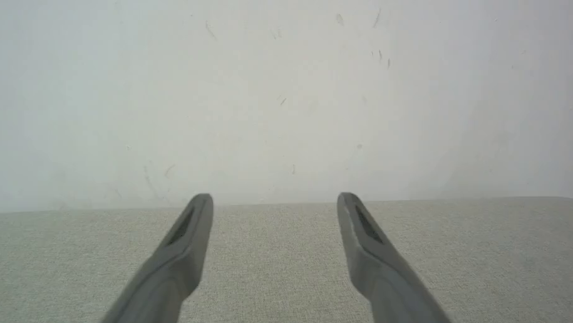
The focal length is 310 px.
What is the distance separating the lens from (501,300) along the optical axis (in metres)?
0.269

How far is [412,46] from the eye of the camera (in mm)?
522

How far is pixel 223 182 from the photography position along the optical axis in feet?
1.930

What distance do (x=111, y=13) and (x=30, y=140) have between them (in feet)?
0.843

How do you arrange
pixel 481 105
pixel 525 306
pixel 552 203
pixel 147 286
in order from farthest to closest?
pixel 481 105 > pixel 552 203 > pixel 525 306 > pixel 147 286

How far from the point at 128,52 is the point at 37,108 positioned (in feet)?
0.577

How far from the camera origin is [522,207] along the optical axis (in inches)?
16.75

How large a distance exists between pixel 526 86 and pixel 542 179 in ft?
0.842

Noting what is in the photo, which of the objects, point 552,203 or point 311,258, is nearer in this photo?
point 311,258

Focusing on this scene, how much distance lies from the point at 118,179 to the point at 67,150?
9.3 centimetres

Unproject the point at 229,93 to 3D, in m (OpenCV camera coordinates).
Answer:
(-0.095, -0.113, 0.511)

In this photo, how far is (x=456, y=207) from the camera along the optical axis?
0.421m

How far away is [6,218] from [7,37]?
258 mm

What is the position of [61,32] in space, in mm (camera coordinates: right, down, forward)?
(-327, -187, 434)

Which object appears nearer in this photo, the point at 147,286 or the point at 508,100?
the point at 147,286

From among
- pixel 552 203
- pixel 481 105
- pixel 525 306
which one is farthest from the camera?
pixel 481 105

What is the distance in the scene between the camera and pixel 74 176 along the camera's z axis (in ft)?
1.773

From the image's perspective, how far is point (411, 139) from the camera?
608 mm

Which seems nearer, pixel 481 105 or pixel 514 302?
pixel 514 302

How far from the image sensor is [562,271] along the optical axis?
0.301 m

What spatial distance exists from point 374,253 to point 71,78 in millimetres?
546

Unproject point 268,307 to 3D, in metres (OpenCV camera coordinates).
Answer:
(-0.016, 0.121, 0.257)

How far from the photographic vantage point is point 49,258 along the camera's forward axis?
0.315 meters
